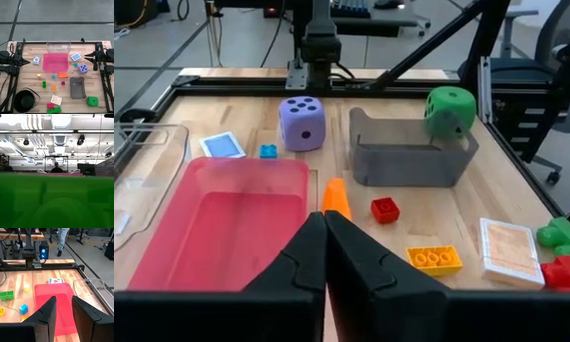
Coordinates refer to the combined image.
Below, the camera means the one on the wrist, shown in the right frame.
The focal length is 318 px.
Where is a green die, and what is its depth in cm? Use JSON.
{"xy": [450, 111], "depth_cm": 59.7}
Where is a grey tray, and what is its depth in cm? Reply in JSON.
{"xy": [410, 157], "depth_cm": 49.5}
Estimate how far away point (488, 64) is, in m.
0.70
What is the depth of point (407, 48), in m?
3.30
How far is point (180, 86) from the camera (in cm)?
81.0
